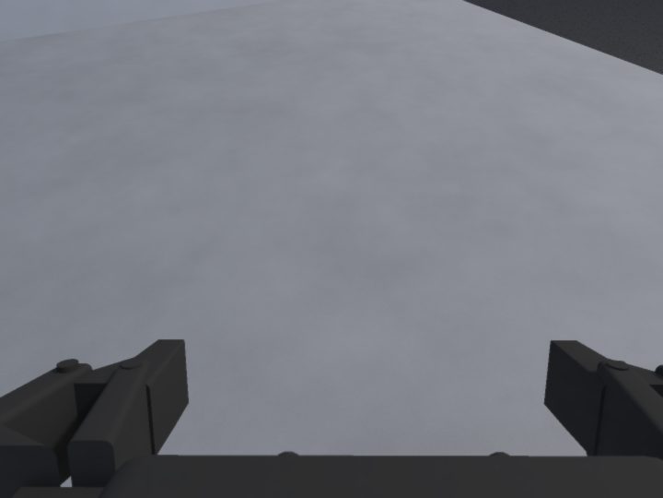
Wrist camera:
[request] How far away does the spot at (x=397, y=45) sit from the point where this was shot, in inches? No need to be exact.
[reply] I'd say 19 inches.
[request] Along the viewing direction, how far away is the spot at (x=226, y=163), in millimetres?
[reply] Looks like 308 millimetres.
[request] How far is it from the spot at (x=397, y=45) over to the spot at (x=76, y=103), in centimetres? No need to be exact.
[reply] Looks like 31 centimetres.
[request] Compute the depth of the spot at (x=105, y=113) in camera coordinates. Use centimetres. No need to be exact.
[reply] About 36 centimetres.
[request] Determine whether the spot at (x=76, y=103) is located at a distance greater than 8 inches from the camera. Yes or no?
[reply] Yes
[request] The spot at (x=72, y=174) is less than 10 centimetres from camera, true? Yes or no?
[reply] No
